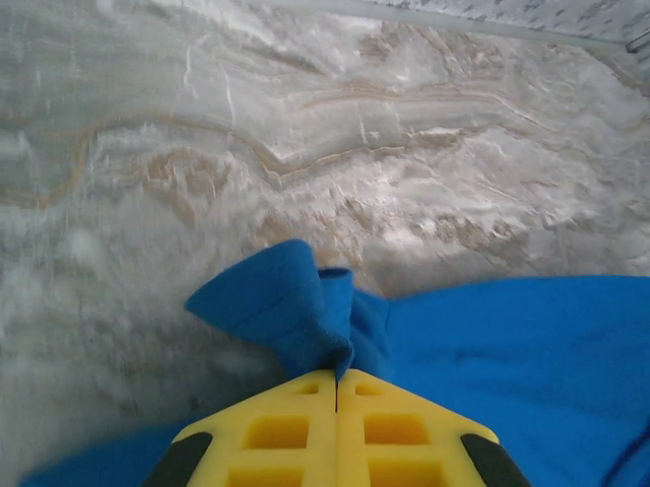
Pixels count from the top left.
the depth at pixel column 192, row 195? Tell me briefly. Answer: Relative to the camera, pixel column 192, row 195 sits at a depth of 24.9 centimetres.
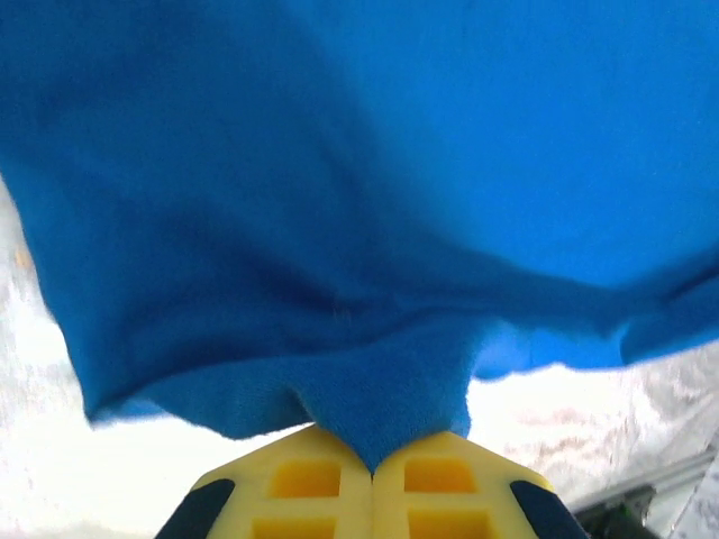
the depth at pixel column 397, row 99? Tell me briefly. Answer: Relative to the camera, pixel column 397, row 99 sits at a depth of 17.4 centimetres.
